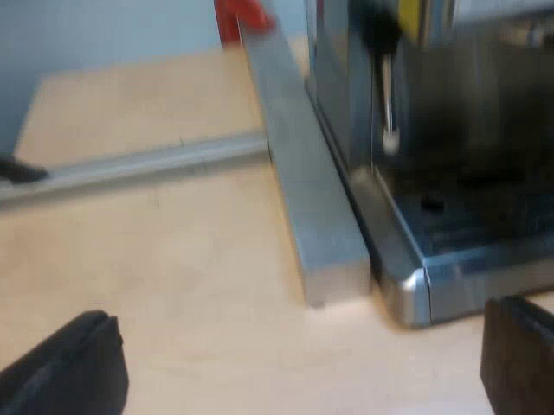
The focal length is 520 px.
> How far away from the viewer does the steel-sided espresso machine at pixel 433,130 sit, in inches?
16.9 in
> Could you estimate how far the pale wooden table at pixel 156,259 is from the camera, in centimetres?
46.6 cm
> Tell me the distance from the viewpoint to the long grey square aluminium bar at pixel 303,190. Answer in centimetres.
43.9 cm
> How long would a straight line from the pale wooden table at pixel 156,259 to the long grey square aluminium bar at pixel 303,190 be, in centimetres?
14.5 cm
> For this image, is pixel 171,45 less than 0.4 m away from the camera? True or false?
false
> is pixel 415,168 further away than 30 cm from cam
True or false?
true
